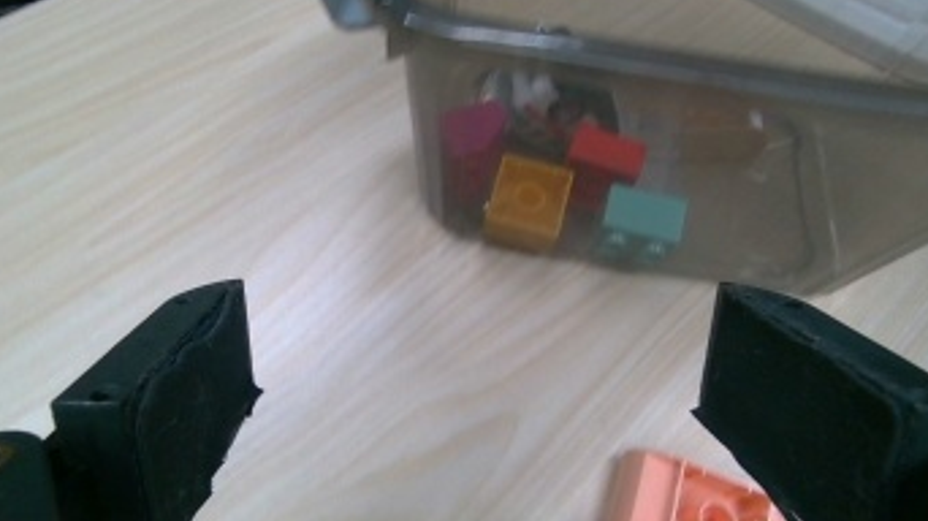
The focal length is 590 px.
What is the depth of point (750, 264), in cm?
24.5
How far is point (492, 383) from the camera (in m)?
0.24
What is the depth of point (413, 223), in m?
0.28
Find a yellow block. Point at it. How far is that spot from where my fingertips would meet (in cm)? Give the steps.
Where the fingertips would meet: at (479, 318), depth ≈ 11.2 cm
Yellow block: at (533, 185), depth ≈ 22.2 cm
Ahead = object depth − fingertip depth = 22.2 − 11.2 = 11.0 cm
Right of the fingertips ≈ 3.1 cm
Down from the fingertips ≈ -4.4 cm
Distance = √(ahead² + right² + down²) = √(11.0² + 3.1² + (-4.4)²) = 12.2 cm
